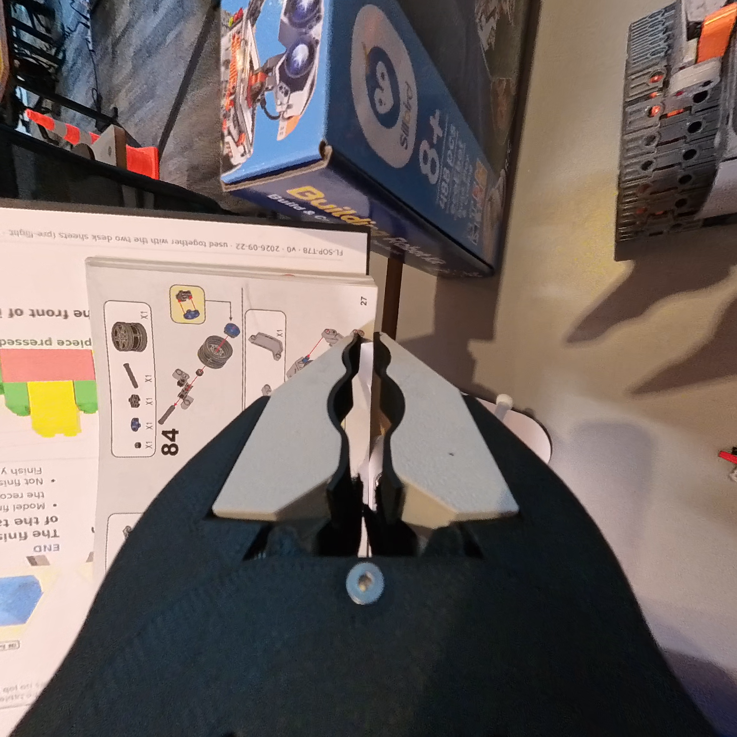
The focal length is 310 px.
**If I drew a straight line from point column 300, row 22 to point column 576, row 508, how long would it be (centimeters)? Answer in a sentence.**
Measured point to point, point column 300, row 22 and point column 576, row 508 are 15.0 cm apart.

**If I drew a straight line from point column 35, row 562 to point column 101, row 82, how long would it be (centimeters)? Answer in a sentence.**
Measured point to point, point column 35, row 562 and point column 101, row 82 are 486.1 cm apart.

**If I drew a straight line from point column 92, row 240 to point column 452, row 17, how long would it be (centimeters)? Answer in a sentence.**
Measured point to point, point column 92, row 240 and point column 452, row 17 are 18.7 cm apart.

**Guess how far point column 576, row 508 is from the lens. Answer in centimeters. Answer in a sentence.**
The distance from the camera to point column 576, row 508 is 6.4 cm.

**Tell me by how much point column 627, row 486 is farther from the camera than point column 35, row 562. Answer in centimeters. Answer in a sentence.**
Depth-wise, point column 627, row 486 exceeds point column 35, row 562 by 8.4 cm.

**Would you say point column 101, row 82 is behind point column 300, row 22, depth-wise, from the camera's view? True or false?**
true

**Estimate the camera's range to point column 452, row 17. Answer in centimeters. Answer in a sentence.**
Point column 452, row 17 has a depth from the camera of 14.0 cm.

